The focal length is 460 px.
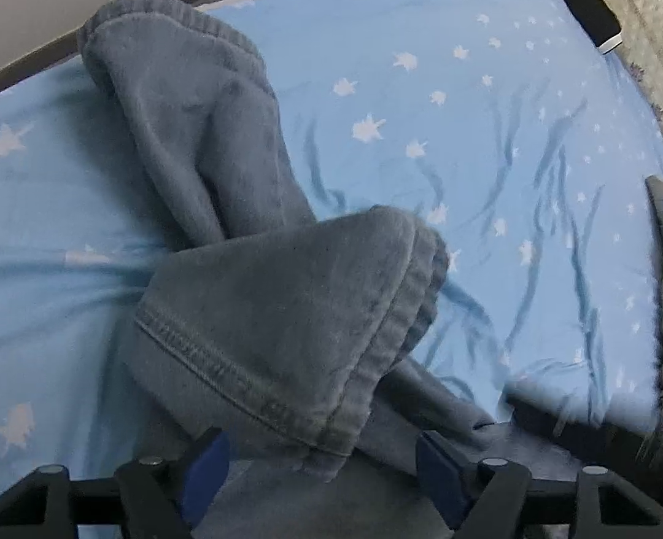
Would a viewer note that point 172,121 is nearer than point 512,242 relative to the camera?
Yes

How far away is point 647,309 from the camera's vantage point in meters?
0.72

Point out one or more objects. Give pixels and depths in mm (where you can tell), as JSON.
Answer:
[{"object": "ribbed cuff", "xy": [143, 6], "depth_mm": 224}, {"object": "grey sweatpants", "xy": [287, 328]}, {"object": "bed", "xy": [496, 113], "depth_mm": 548}]

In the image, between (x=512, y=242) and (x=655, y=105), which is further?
(x=655, y=105)

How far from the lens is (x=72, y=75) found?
0.27 metres

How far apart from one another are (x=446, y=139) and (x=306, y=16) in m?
0.19

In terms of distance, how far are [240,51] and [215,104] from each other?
0.160 feet

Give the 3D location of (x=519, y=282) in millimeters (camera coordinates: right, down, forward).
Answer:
(208, 9, 477)

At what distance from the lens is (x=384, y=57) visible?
449 mm

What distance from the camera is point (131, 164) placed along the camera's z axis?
0.912ft

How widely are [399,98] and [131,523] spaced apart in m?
0.45

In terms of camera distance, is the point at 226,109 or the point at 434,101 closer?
the point at 226,109

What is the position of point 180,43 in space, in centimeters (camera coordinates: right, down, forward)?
(-9.1, -14.3, 24.9)

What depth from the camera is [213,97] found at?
0.894ft

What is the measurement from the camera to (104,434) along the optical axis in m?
0.22

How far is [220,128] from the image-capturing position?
10.67 inches

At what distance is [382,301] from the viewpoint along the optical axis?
176 millimetres

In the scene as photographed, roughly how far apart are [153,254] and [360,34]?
325 millimetres
